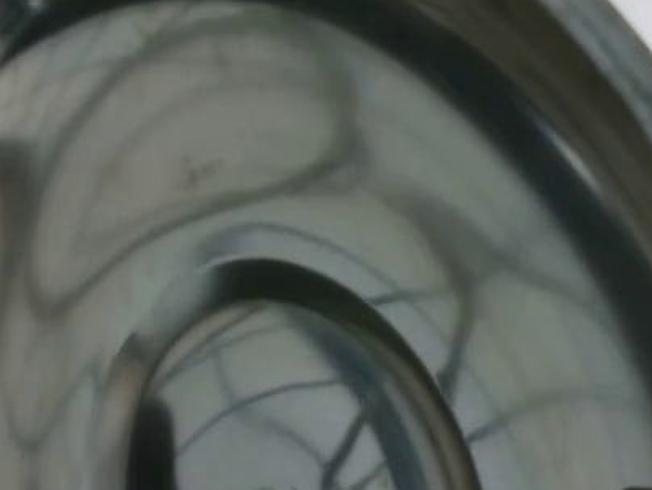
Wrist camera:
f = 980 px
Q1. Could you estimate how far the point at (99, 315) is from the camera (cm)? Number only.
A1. 16.2

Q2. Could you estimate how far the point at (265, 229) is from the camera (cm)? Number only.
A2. 15.6

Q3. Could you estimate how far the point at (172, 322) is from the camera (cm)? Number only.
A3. 16.3

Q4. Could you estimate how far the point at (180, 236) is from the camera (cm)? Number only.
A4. 15.9

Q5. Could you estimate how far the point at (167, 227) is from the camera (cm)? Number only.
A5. 15.8

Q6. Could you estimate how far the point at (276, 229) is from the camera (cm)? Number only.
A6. 15.5

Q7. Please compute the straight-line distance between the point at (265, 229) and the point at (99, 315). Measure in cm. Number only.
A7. 3.2

